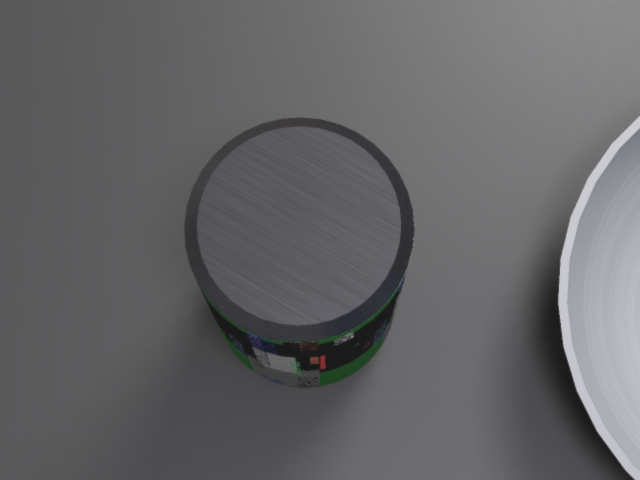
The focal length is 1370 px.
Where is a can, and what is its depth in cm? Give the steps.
Location: (300, 248)
Endpoints: (205, 299), (408, 197)
Size in pixels = sqrt((408 - 205)^2 + (299 - 197)^2) = 227 px
Physical size ≈ 6.5 cm
Distance = focal length * physical size / size in pixels = 1370 * 6.5 / 227 = 39.2 cm
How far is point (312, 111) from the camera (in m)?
0.523
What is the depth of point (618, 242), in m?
0.493
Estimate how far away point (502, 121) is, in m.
0.521
